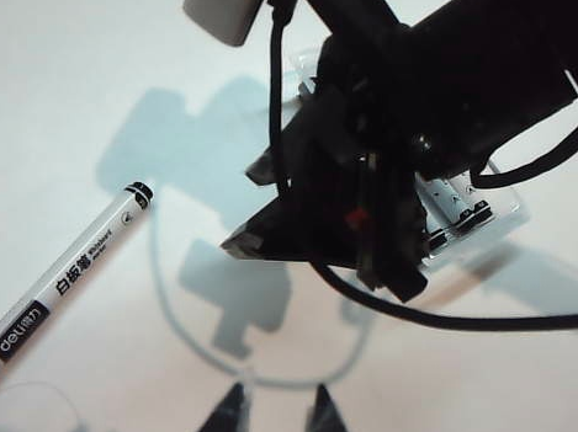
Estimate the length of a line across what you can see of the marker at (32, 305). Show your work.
Real size ≈ 1.4 cm
Edges: (23, 297), (46, 318)
Size in the image = √((46 - 23)² + (318 - 297)²) = 31 px
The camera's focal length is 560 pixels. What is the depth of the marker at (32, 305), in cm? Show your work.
Distance = focal length × real size / size in the image = 560 × 1.4 / 31 = 25.3 cm
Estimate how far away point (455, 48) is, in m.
0.179
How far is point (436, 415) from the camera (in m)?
0.319
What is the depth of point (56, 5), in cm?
36.2
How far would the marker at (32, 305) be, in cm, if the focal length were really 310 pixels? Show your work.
Distance = focal length × real size / size in the image = 310 × 1.4 / 31 = 14.0 cm
